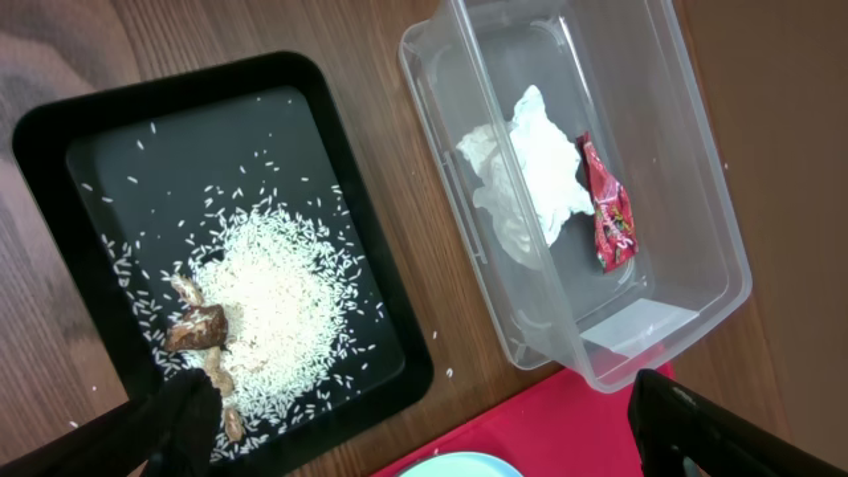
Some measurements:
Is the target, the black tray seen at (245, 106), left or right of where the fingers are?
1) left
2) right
1)
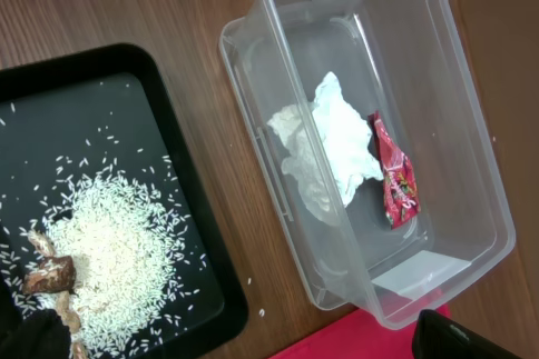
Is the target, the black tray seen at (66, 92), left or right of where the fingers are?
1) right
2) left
2)
